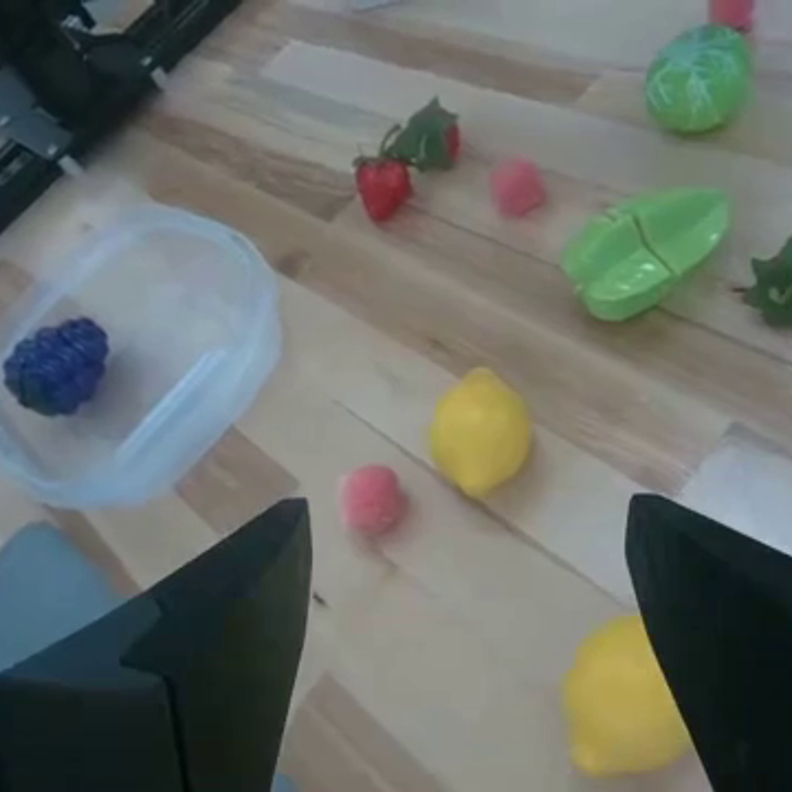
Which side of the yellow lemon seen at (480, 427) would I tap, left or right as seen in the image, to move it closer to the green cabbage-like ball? left
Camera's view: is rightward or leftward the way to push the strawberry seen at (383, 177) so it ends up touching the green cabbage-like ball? rightward
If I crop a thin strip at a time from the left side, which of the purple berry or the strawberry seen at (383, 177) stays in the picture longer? the strawberry
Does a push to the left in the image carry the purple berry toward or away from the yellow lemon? away from
